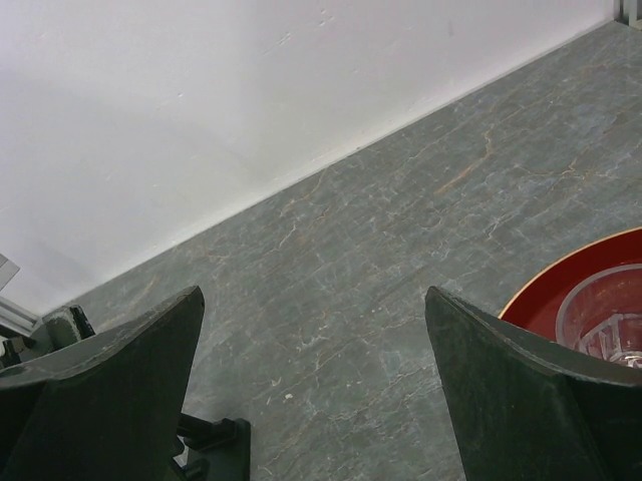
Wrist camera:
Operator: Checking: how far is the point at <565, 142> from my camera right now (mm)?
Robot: about 409 mm
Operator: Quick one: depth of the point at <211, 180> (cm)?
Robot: about 65.7 cm
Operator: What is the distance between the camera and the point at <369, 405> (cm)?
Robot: about 33.3 cm
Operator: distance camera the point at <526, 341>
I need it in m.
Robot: about 0.091 m
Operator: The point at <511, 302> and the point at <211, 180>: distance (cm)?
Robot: about 50.8 cm
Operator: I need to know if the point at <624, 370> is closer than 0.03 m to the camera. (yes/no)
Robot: no
